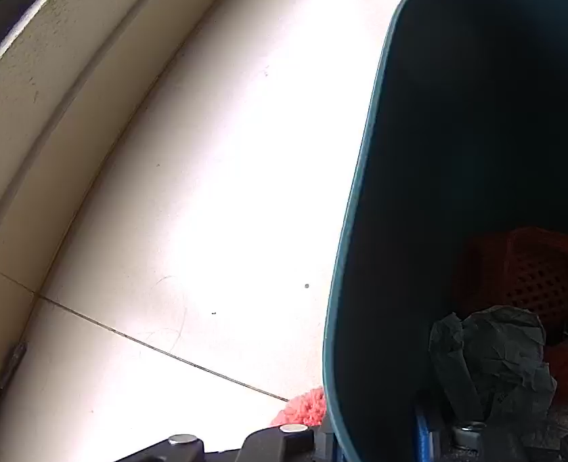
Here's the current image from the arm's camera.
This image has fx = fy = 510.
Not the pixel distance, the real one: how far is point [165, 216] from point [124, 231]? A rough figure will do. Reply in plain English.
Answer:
Roughly 6 cm.
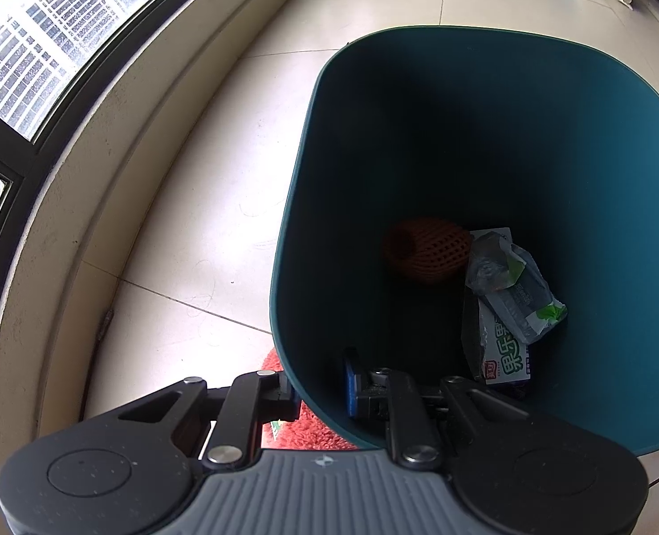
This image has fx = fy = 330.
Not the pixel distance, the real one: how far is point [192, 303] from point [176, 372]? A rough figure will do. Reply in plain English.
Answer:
Roughly 11 cm.
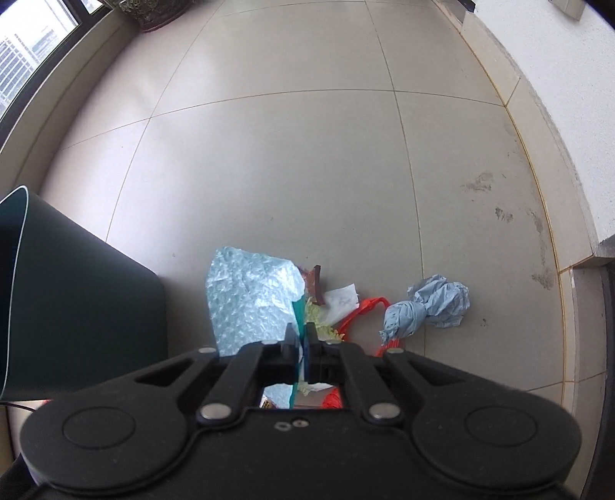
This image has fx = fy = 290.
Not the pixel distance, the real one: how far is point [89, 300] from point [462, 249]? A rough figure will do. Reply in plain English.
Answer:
Roughly 54 cm.
